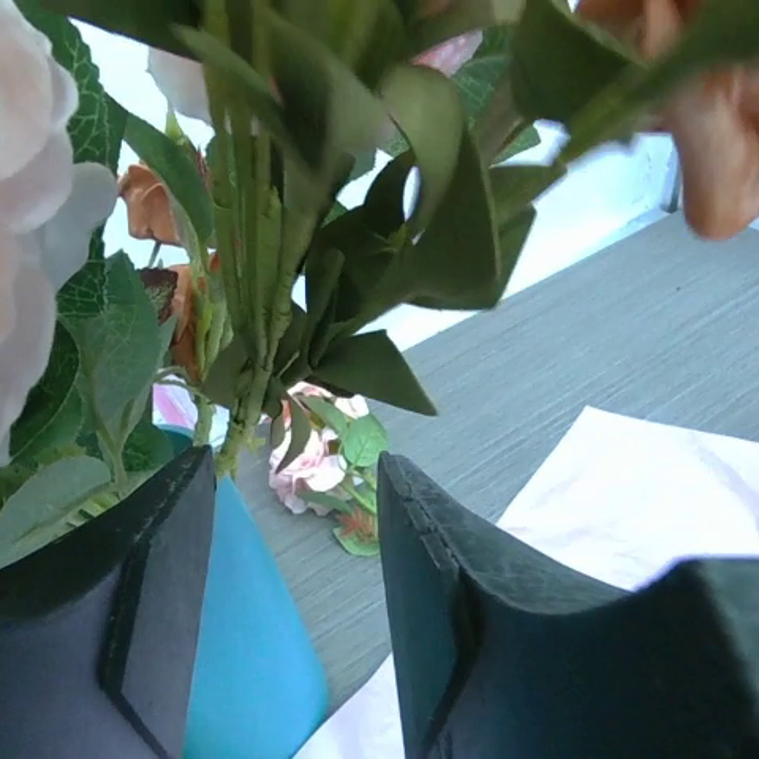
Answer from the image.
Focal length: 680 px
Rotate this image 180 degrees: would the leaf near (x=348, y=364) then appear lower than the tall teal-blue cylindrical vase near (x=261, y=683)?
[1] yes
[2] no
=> [1] yes
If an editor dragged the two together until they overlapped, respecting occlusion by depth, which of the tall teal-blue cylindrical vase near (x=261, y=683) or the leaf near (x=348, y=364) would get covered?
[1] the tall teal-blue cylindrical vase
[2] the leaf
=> [1] the tall teal-blue cylindrical vase
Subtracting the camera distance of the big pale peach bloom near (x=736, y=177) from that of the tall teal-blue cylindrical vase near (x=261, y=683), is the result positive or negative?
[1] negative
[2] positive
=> [2] positive
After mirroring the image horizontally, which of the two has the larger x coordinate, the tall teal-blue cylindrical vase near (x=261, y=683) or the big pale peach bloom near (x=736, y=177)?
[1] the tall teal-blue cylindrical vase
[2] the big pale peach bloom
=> [1] the tall teal-blue cylindrical vase
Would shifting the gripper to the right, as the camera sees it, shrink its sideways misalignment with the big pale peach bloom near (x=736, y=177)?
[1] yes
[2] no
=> [1] yes
